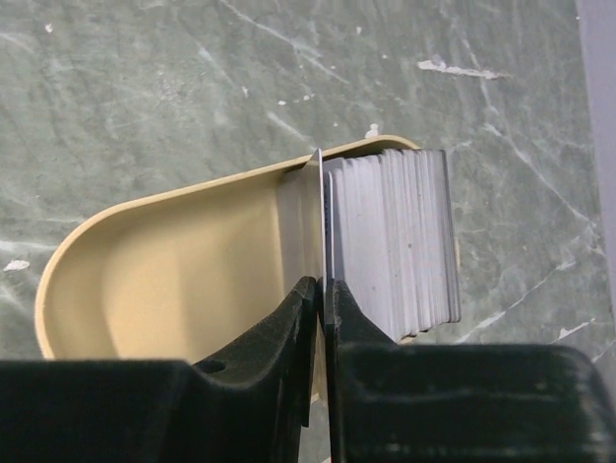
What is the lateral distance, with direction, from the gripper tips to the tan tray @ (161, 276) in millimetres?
left by 73

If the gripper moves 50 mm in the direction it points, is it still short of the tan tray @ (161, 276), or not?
No

